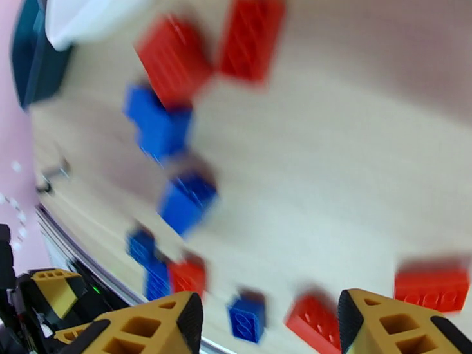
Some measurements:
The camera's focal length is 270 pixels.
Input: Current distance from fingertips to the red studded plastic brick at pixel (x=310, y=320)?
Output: about 13.2 cm
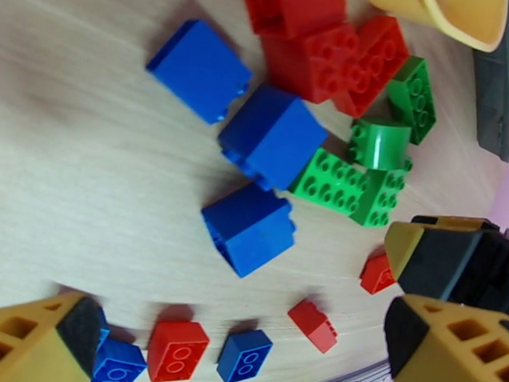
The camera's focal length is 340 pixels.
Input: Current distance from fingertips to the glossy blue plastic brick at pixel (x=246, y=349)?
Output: about 16.9 cm
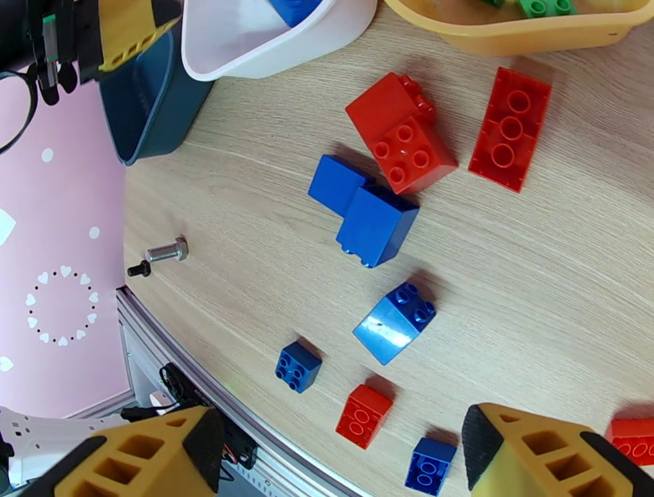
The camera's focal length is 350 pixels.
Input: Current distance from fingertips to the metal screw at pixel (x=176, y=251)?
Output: about 33.7 cm
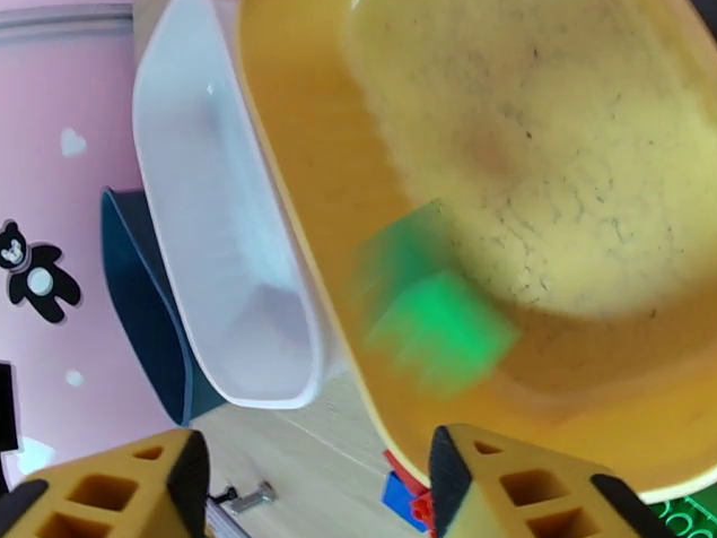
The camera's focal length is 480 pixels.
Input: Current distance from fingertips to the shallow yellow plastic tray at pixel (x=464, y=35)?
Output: about 16.9 cm
